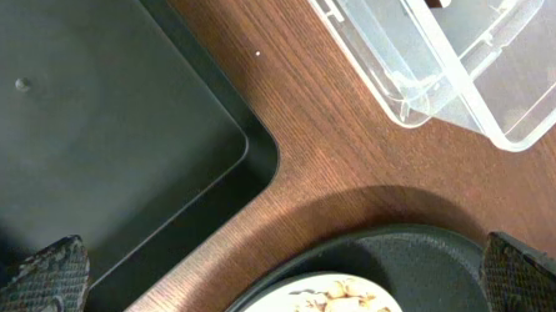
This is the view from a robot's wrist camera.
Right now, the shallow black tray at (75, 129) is 20.3 centimeters from the gripper tips.
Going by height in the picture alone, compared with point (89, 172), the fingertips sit lower.
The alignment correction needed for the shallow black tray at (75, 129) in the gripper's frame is 13.1 centimeters left and 4.6 centimeters down.
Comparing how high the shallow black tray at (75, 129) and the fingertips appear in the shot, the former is higher.
